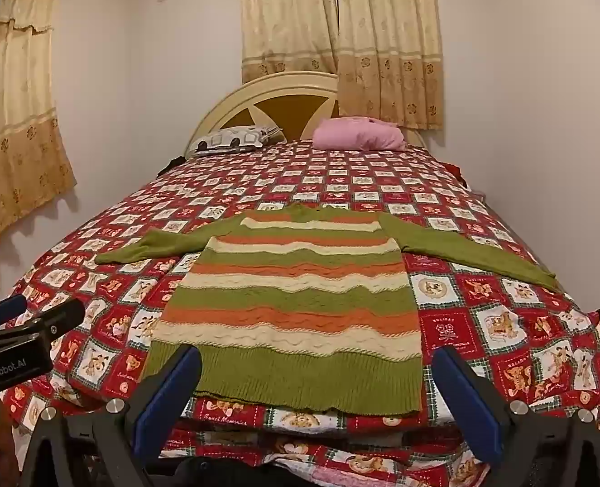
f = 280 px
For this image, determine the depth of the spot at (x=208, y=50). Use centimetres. 182.2 centimetres.
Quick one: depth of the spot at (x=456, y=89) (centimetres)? 164.7 centimetres.
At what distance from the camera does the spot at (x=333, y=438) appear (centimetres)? 26.0 centimetres.
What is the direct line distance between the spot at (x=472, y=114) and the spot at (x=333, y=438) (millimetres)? 2300 millimetres.
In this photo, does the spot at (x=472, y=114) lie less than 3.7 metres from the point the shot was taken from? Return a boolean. True
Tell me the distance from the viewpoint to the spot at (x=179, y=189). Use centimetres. 116.7 centimetres.
